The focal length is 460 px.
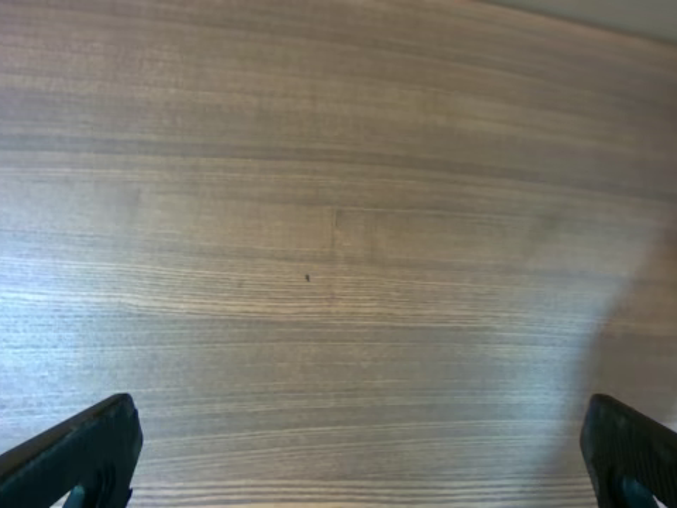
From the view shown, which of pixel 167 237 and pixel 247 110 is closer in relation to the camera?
pixel 167 237

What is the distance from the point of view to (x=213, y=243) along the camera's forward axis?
0.381 metres

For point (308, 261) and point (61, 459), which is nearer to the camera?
point (61, 459)

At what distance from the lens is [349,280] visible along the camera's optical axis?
1.289 feet

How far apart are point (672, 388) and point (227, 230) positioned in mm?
441

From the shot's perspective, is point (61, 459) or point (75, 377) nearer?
point (61, 459)

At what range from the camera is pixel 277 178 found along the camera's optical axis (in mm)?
409

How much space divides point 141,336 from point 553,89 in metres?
0.487

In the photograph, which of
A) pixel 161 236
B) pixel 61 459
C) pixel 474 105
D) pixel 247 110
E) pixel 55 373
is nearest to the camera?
pixel 61 459

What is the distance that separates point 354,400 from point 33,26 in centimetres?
42.1

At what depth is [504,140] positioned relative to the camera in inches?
18.45

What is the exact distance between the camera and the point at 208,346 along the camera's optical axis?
356 millimetres

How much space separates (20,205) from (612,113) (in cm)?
59.5

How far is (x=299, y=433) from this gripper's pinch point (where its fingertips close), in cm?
27.7

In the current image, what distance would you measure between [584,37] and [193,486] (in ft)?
2.047

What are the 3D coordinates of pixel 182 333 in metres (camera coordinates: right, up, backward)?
(-0.118, -0.061, -0.356)

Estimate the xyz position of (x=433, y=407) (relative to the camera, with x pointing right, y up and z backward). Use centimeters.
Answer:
(7.9, -12.6, -37.4)

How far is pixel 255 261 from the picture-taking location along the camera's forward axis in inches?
15.08

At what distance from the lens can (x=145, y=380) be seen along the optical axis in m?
0.341

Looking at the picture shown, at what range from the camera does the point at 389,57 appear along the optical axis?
47.2cm

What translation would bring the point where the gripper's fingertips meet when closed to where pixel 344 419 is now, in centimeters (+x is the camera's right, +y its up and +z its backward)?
(0.1, -9.6, -26.3)

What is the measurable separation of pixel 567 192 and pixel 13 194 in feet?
1.641

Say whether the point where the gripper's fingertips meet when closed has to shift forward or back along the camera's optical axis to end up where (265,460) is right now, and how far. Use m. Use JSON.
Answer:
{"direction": "forward", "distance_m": 0.245}

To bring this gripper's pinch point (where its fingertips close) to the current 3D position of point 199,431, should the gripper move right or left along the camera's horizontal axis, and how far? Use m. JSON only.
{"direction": "left", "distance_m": 0.105}

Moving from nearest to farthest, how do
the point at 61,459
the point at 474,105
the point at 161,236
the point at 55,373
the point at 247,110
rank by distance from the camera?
the point at 61,459, the point at 55,373, the point at 161,236, the point at 247,110, the point at 474,105

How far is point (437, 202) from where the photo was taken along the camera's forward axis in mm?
431

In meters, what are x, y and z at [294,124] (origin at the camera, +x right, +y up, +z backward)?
(-0.040, 0.119, -0.427)
